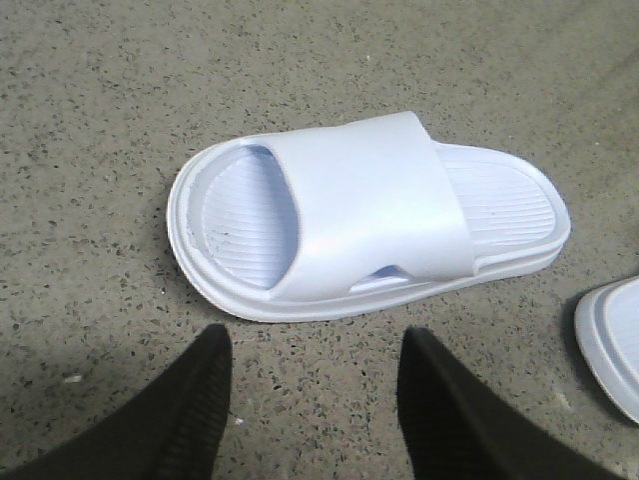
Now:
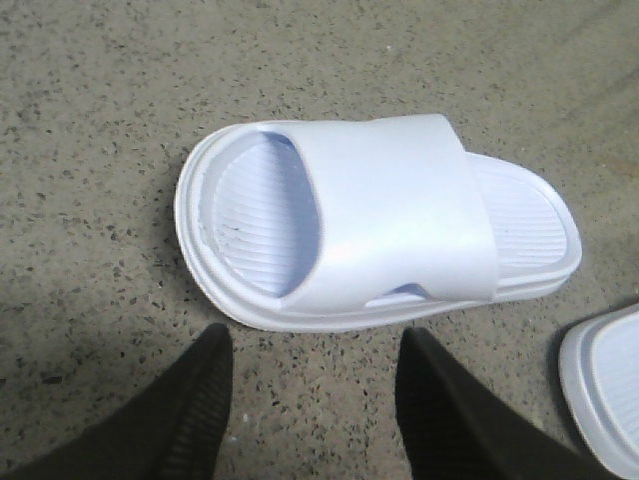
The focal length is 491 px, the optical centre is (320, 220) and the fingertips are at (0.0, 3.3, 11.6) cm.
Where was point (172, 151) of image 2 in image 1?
[166, 173]
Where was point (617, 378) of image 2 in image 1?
[631, 337]
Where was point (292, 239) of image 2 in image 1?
[279, 239]
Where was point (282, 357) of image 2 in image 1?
[280, 346]
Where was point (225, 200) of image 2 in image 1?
[213, 209]
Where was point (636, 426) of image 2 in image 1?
out of view
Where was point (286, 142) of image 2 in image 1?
[268, 153]
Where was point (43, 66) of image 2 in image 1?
[47, 111]
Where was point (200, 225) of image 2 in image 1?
[188, 231]
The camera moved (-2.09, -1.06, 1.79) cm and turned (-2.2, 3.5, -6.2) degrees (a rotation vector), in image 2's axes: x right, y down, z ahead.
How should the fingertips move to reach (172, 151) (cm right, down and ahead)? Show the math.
Same point in image 1: (166, 173)
Lens distortion: small
With the camera's turn undone = (166, 173) rotated by (2.2, -3.5, 6.2) degrees = (139, 134)
Parallax in x = 139 - 172 = -33 px
Pixels from centre = 139 - 320 = -181 px
Depth = (focal length * move right - pixels from centre * move ahead) / parallax = (491 * (-2.09) - (-181) * 1.79) / (-33) = (-1026.19 - (-323.99)) / (-33) = -702.2 / (-33) = 21.3 cm
Right of the camera = (x - centre x) * depth / focal length = (172 - 320) * 21.3 / 491 = -6.4 cm
Down from the camera = (y - centre y) * depth / focal length = (151 - 220) * 21.3 / 491 = -3.0 cm
Offset = (right, down, depth) - fingertips = (-6.4, -3.0, 21.3) - (0.0, 3.3, 11.6) = (-6.4, -6.3, 9.7) cm
Would the fingertips close on that exact spot? no
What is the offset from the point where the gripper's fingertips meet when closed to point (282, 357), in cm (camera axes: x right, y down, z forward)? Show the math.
Same point in image 1: (280, 346)
Lens distortion: small
With the camera's turn undone = (280, 346) rotated by (2.2, -3.5, 6.2) degrees = (238, 320)
Parallax in x = 238 - 282 = -44 px
Pixels from centre = 238 - 320 = -82 px
Depth = (focal length * move right - pixels from centre * move ahead) / parallax = (491 * (-2.09) - (-82) * 1.79) / (-44) = (-1026.19 - (-146.78)) / (-44) = -879.41 / (-44) = 20.0 cm
Right of the camera = (x - centre x) * depth / focal length = (282 - 320) * 20.0 / 491 = -1.5 cm
Down from the camera = (y - centre y) * depth / focal length = (357 - 220) * 20.0 / 491 = 5.6 cm
Offset = (right, down, depth) - fingertips = (-1.5, 5.6, 20.0) - (0.0, 3.3, 11.6) = (-1.5, 2.3, 8.4) cm
Would the fingertips close on that exact spot? no
